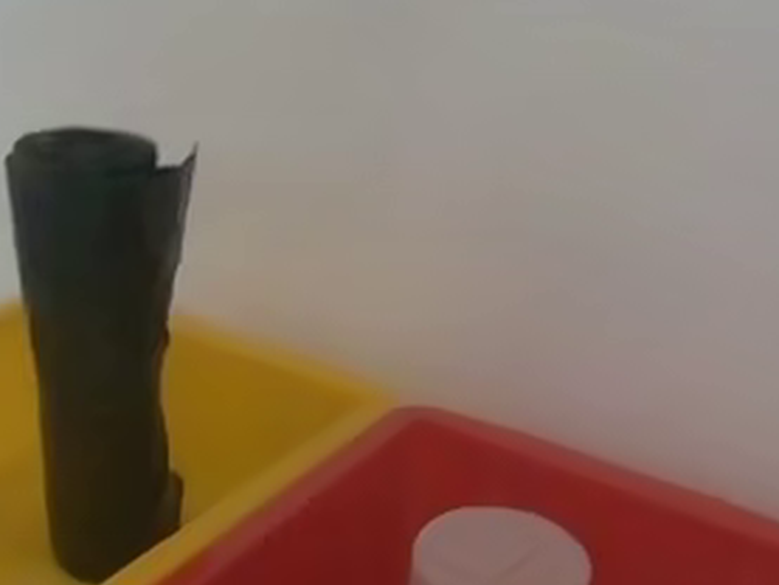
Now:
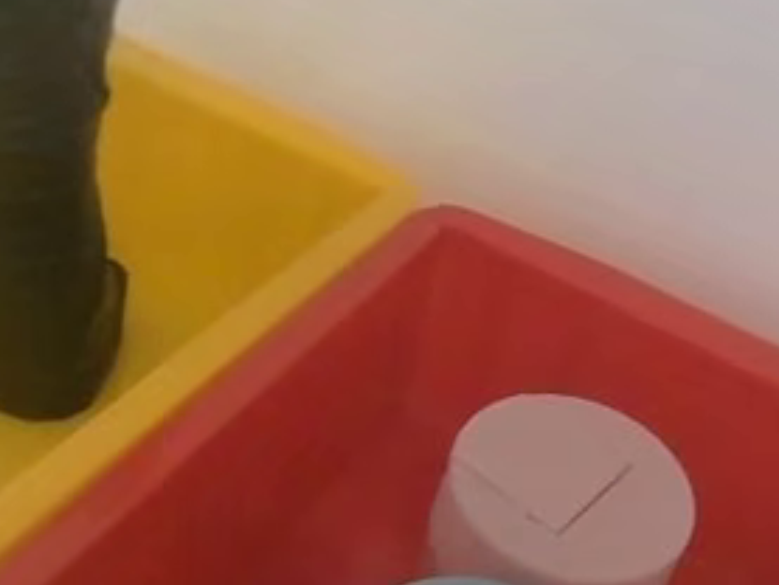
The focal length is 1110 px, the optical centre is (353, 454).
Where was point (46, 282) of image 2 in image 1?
[124, 474]
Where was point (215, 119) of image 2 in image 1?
[244, 360]
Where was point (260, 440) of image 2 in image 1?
[283, 563]
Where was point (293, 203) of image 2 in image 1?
[305, 415]
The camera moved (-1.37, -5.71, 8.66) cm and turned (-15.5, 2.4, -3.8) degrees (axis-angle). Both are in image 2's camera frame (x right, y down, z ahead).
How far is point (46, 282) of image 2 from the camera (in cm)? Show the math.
Same point in image 1: (124, 474)
Lens distortion: small
Corrected for the turn = (124, 474) rotated by (15.5, -2.4, 3.8) degrees = (75, 149)
Shift in y = 149 − 282 = -133 px
Pixels from centre = 149 − 454 = -305 px
Depth = (focal length × move down − pixels from centre × move ahead) / shift = (1110 × (-5.71) − (-305) × 8.66) / (-133) = (-6338.1 − (-2641.3)) / (-133) = -3696.8 / (-133) = 27.8 cm
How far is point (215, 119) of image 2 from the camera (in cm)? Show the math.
Same point in image 1: (244, 360)
Lens distortion: small
Corrected for the turn = (244, 360) rotated by (15.5, -2.4, 3.8) degrees = (205, 32)
Shift in y = 32 − 119 = -87 px
Pixels from centre = 32 − 454 = -422 px
Depth = (focal length × move down − pixels from centre × move ahead) / shift = (1110 × (-5.71) − (-422) × 8.66) / (-87) = (-6338.1 − (-3654.52)) / (-87) = -2683.58 / (-87) = 30.8 cm
